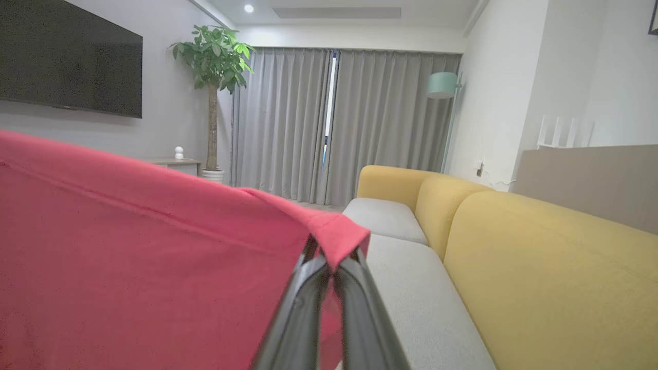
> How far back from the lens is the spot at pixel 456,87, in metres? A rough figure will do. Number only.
2.58
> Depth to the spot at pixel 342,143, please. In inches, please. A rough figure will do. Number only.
134
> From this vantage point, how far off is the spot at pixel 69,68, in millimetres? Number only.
1649
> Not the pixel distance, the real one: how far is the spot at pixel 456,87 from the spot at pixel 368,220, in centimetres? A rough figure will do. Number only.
198
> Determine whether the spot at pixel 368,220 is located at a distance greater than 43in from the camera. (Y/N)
Y
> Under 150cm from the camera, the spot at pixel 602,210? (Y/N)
Y
